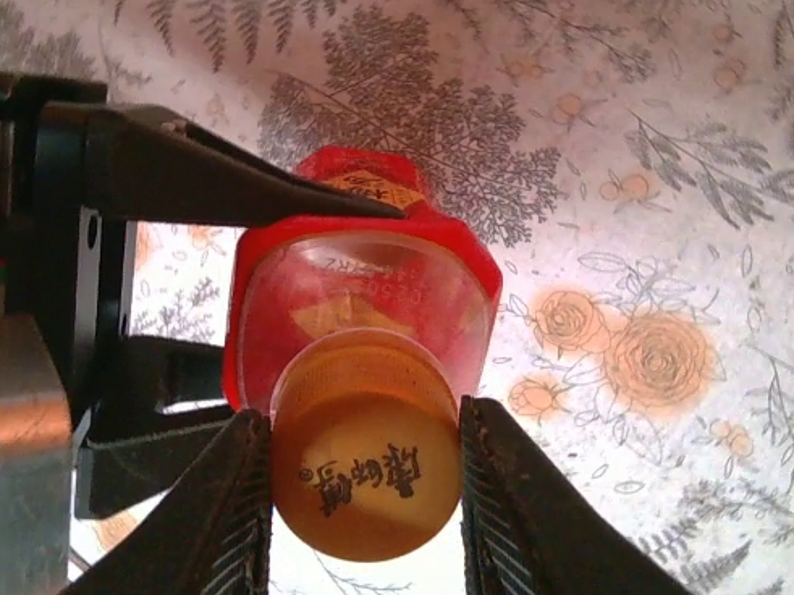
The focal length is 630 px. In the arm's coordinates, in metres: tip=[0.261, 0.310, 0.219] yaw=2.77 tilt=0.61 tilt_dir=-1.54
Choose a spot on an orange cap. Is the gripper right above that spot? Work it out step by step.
Orange cap: pixel (364, 471)
Spot straight below the gripper: (363, 436)
Gap right in the picture ≈ 0.001 m
Gap up in the picture ≈ -0.005 m
Picture right, in the arm's axes = (cos(yaw), sin(yaw)) = (cos(2.77), sin(2.77)) = (-0.932, 0.363)
Picture up, in the arm's axes = (-sin(yaw), cos(yaw)) = (-0.363, -0.932)
Move = gap right * picture right + gap up * picture up = 0.001 * (-0.932, 0.363) + (-0.005) * (-0.363, -0.932) = (0.001, 0.005) m
Goal = tip + move = (0.261, 0.310) + (0.001, 0.005) = (0.262, 0.315) m
Distance to move = sqrt(0.001^2 + 0.005^2) = 0.005 m
Lined up (within 0.02 m)? 0.005 < 0.02, so yes
